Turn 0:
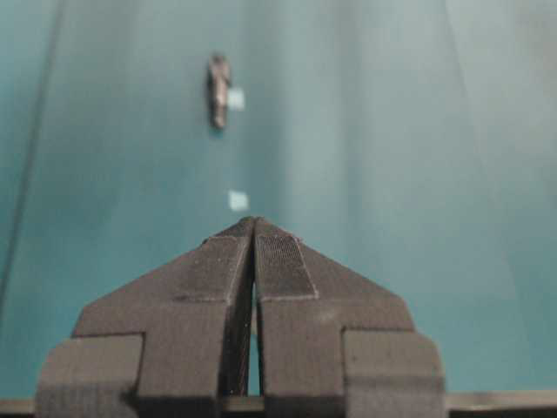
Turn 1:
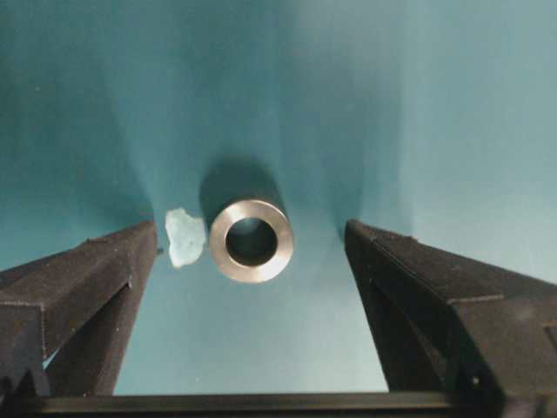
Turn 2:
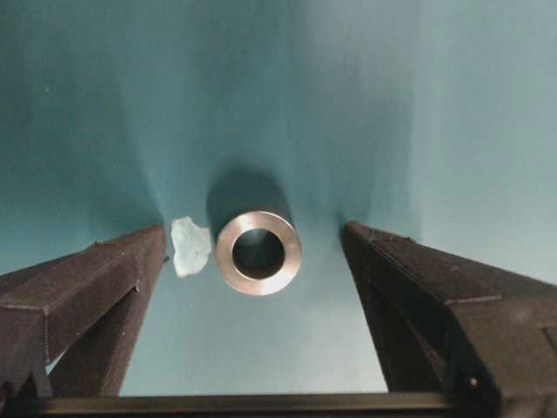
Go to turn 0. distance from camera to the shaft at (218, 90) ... 14.1 in
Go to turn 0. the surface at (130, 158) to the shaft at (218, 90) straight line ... 2.8 in
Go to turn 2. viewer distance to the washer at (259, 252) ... 5.8 in
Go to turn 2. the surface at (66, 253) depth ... 5.6 in
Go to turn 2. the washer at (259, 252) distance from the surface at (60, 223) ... 2.0 in
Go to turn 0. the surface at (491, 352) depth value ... 12.4 in
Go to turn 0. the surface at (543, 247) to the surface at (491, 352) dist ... 3.0 in
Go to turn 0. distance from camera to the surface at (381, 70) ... 15.2 in
